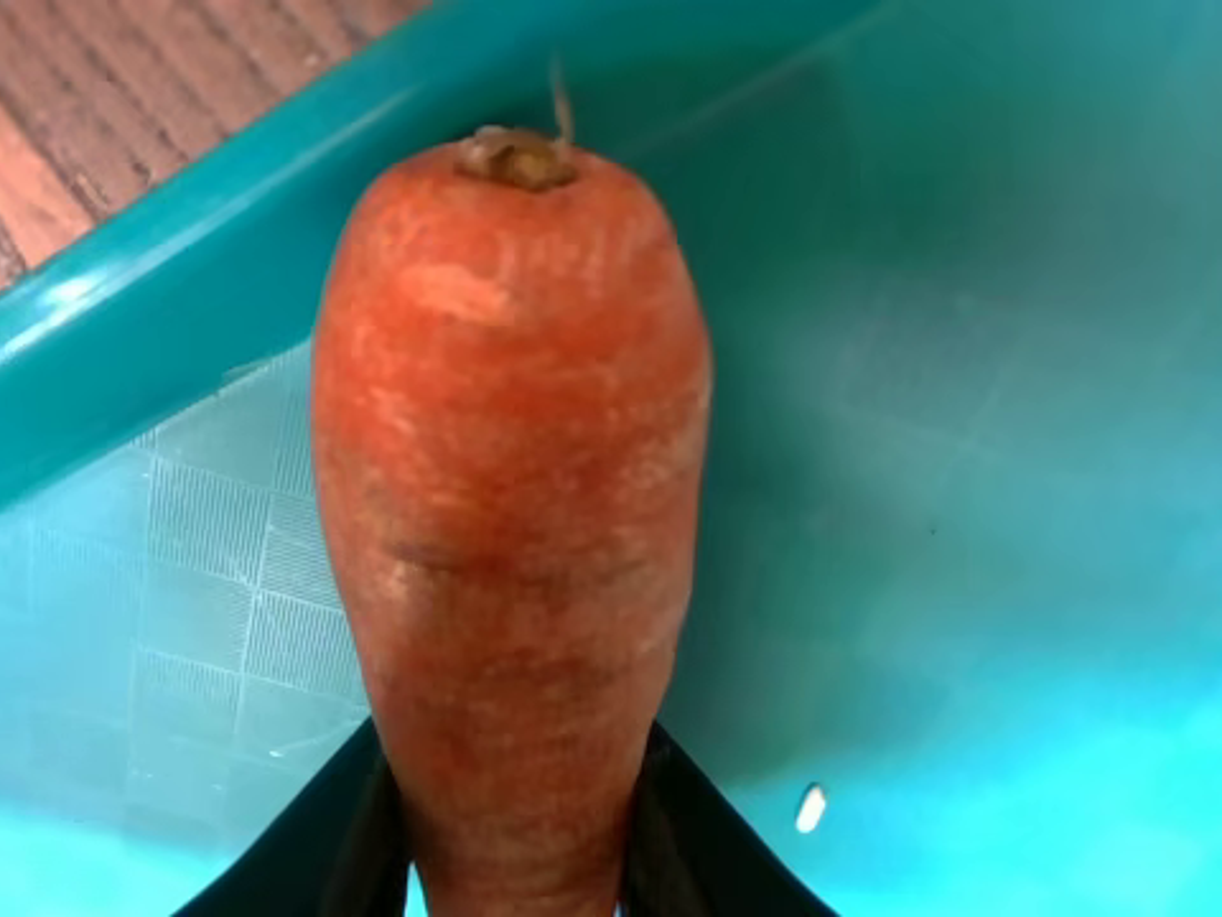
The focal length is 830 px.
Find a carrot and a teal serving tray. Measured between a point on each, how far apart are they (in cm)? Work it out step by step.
Carrot: pixel (510, 383), depth ≈ 5.7 cm
Teal serving tray: pixel (991, 189), depth ≈ 7.1 cm
Offset across the image ≈ 4.5 cm
Depth offset = 7.1 - 5.7 = 1.4 cm
Straight-line distance = √(offset across the image² + depth offset²) = √(4.5² + 1.4²) = 4.7 cm
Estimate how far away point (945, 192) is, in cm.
7.1
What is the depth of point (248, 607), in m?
0.093
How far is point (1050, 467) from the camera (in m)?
0.081
